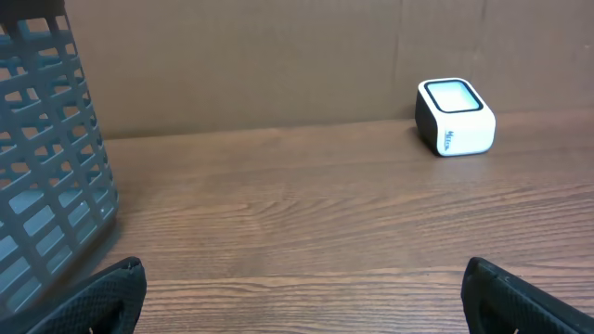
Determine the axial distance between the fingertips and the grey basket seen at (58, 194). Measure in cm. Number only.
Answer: 15.7
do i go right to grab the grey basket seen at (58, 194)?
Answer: no
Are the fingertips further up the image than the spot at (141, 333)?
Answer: yes
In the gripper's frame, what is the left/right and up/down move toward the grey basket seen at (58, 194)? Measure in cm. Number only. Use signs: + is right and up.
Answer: -21.3, -6.6
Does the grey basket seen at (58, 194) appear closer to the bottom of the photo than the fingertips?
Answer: no
